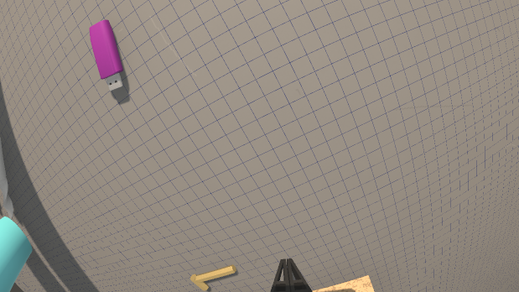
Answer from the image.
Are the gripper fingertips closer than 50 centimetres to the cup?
yep
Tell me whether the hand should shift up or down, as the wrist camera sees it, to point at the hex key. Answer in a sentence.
That's a move down.
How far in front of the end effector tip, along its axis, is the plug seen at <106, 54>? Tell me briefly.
Something like 1.2 centimetres.
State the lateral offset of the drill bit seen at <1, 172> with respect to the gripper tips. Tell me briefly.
Close to 23.2 centimetres left.
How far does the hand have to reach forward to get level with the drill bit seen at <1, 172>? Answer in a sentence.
That'd be 1.6 centimetres.
